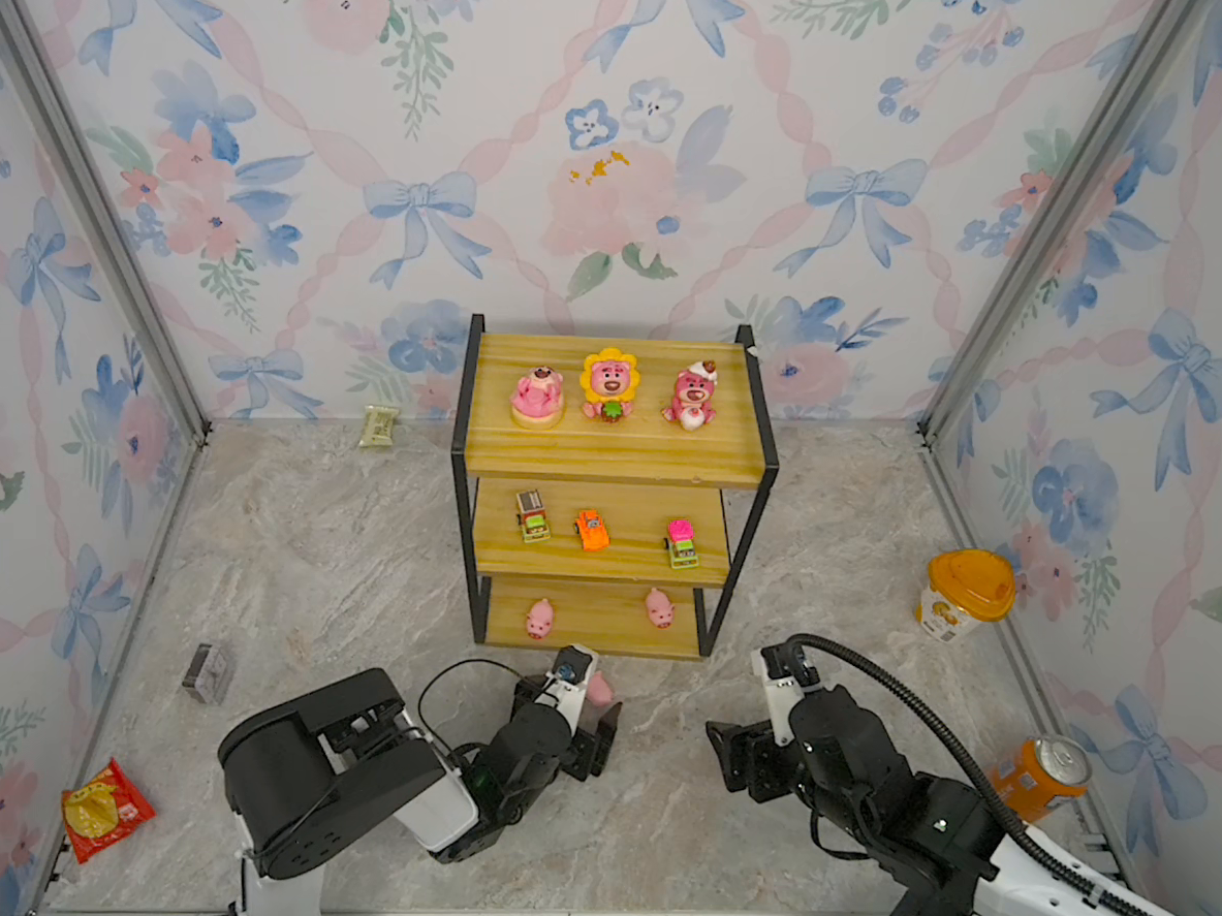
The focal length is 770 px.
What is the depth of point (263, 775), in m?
0.490
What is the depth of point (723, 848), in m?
0.836
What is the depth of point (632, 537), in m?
0.868
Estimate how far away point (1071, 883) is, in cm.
52.1
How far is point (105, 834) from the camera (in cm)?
83.0
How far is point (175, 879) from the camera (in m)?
0.814
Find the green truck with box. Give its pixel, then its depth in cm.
(530, 506), 85.5 cm
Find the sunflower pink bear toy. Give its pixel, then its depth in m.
(609, 378), 0.722 m
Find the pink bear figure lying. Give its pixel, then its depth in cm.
(692, 397), 71.6 cm
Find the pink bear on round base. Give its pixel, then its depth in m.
(540, 401), 0.728 m
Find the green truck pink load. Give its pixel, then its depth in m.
(682, 541), 0.837 m
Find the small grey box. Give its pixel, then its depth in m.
(208, 674), 0.906 m
